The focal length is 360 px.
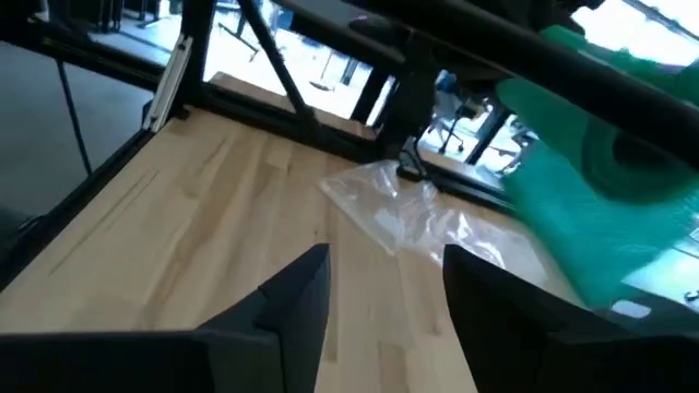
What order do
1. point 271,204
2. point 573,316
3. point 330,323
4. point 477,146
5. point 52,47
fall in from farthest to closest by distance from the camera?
point 477,146
point 52,47
point 271,204
point 330,323
point 573,316

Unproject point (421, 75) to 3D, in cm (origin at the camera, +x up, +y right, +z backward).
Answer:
(19.6, 10.4, -57.0)

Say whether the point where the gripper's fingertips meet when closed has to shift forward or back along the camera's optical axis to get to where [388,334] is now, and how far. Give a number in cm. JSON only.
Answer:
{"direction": "forward", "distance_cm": 26.9}

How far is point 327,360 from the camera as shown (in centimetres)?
32.7

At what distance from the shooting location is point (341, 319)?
369mm

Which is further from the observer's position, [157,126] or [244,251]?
[157,126]

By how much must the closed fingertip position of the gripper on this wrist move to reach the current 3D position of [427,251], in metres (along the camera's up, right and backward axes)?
(-0.062, 0.095, -0.413)

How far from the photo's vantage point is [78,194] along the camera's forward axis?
35.5cm

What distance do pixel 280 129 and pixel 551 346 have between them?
0.59 metres

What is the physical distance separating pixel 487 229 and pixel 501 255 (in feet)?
0.22

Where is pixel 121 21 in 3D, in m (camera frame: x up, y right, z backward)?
(1.209, -1.614, -2.401)

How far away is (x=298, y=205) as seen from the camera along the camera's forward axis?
488 millimetres

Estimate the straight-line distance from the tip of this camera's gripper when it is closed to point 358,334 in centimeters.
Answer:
28.2

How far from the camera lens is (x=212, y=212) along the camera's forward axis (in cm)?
41.3

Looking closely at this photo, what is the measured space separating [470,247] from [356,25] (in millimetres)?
607

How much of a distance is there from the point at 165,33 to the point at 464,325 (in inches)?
121.95

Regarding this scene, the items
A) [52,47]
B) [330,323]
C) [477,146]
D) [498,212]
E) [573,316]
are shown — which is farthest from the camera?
[477,146]

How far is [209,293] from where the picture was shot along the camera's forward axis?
0.33 m

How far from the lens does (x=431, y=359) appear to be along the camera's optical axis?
37.6 cm

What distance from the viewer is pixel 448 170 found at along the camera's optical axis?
29.64 inches

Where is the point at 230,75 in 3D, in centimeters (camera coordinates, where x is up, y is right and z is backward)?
(25.1, -25.9, -72.6)

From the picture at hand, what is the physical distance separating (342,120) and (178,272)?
1.644 feet

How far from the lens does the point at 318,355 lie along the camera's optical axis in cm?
8.8

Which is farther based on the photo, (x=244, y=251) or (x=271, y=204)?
(x=271, y=204)

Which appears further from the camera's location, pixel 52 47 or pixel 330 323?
pixel 52 47

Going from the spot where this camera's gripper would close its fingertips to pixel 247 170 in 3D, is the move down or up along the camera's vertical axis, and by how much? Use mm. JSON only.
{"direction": "up", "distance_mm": 56}
